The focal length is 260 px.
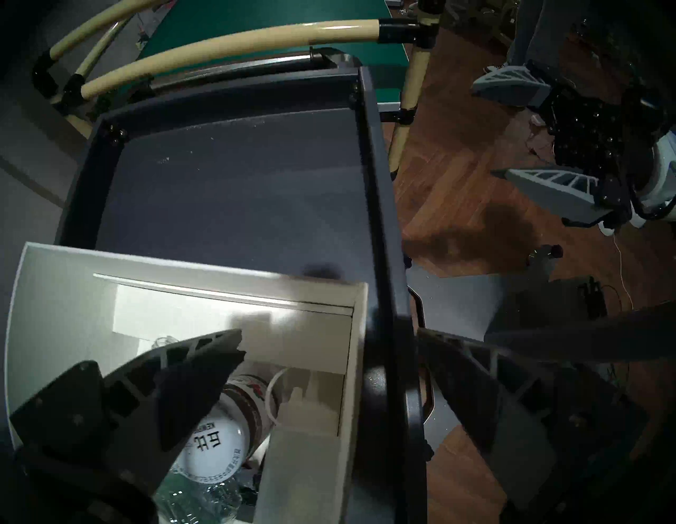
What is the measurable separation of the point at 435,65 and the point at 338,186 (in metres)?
1.82

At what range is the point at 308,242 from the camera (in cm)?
26.2

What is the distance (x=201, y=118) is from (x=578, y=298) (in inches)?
39.85

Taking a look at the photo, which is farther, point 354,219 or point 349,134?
point 349,134

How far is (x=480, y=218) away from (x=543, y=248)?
0.31m

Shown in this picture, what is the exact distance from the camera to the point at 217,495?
194 mm

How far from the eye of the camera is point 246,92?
0.28m

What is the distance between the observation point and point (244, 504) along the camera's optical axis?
0.628ft

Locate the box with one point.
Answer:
(55,293)

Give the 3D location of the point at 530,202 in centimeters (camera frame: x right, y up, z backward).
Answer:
(99.8, 29.5, -118.8)

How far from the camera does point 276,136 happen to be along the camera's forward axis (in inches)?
12.13

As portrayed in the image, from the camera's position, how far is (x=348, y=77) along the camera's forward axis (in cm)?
26.6

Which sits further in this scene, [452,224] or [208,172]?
[452,224]

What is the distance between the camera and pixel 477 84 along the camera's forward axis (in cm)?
17.9

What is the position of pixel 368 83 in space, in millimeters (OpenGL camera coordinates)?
(36, 187, -254)

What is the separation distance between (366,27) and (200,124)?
246 mm

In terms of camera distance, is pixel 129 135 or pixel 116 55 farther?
pixel 116 55

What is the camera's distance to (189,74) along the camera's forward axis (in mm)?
301
